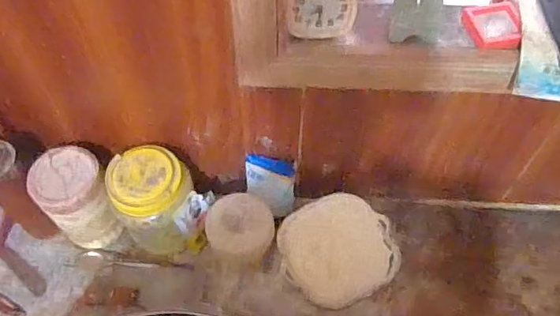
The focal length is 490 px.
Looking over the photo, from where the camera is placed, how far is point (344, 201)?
90.0 centimetres

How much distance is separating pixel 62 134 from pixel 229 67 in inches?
13.61

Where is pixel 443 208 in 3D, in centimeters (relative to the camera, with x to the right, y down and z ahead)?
(31.4, 9.6, 94.9)

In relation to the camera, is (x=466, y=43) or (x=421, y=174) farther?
(x=421, y=174)

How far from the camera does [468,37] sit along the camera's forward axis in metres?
0.677

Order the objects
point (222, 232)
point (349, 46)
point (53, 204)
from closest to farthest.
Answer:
1. point (349, 46)
2. point (53, 204)
3. point (222, 232)

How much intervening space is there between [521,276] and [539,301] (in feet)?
0.160

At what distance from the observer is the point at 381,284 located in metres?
0.841

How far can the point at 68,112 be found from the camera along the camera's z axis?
821 millimetres

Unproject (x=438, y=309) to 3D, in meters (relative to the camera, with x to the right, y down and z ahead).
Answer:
(0.275, 0.261, 0.854)

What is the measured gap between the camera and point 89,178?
0.799 metres

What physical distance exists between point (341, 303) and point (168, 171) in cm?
36.2

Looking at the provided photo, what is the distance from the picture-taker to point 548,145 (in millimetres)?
830

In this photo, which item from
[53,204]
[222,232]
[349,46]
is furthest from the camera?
[222,232]

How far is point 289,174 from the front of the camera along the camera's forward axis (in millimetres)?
882

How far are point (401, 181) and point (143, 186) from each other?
44.9 cm

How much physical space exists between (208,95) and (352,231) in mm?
345

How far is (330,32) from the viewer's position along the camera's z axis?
26.76 inches

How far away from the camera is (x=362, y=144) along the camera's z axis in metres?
0.842

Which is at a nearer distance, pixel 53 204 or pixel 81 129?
pixel 53 204

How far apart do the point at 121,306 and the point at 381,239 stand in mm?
467

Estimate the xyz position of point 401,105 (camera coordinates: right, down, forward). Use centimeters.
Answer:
(19.3, -8.3, 78.1)

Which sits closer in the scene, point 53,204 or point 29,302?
point 53,204
